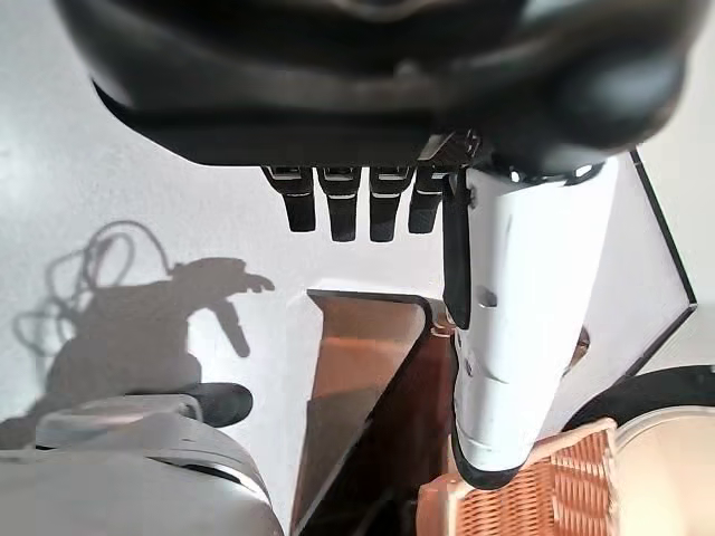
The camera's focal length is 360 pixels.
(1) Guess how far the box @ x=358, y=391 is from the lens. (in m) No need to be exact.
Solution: I'd say 0.65 m.
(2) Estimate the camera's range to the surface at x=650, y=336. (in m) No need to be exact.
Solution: Roughly 1.22 m.
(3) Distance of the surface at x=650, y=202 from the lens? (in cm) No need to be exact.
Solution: About 140 cm from the camera.
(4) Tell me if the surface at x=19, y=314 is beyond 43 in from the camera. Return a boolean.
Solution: False
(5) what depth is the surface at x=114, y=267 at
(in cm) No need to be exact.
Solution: Approximately 52 cm.
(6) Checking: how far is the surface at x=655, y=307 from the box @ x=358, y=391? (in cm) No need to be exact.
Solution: About 121 cm, straight-line.
